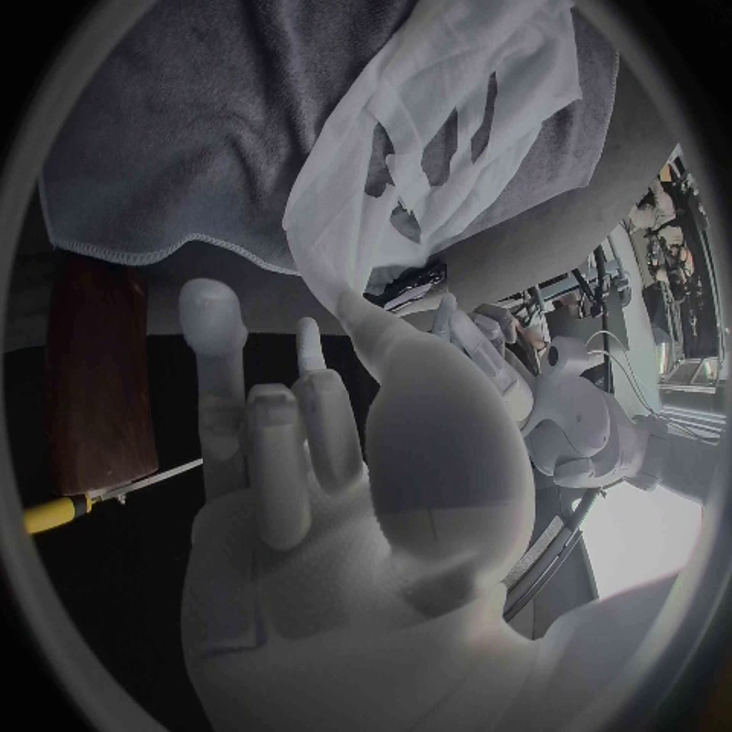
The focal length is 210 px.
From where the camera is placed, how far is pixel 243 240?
0.109 meters

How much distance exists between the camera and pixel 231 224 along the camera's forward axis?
0.313 feet

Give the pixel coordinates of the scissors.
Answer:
(48, 513)

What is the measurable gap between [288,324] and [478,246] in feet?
0.827

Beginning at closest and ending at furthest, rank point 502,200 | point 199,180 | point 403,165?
point 199,180
point 403,165
point 502,200

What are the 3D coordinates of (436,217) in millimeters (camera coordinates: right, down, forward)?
(62, -95, 141)

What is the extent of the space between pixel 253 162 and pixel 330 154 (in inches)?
1.42

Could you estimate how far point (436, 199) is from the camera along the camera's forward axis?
0.124 meters

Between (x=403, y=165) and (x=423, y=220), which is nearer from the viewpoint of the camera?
(x=403, y=165)

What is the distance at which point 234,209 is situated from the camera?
0.087 metres

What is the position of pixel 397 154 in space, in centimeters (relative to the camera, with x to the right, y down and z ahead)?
(2.0, -9.1, 8.8)

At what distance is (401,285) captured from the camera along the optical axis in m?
0.238

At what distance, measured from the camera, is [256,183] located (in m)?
0.080

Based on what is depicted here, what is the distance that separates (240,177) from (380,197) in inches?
3.23

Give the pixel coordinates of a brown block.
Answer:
[99,365]

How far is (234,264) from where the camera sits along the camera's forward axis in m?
0.130

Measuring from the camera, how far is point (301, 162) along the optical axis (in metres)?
0.079

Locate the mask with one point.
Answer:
[444,139]

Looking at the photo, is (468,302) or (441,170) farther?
(468,302)

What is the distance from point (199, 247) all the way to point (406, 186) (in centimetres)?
13.7
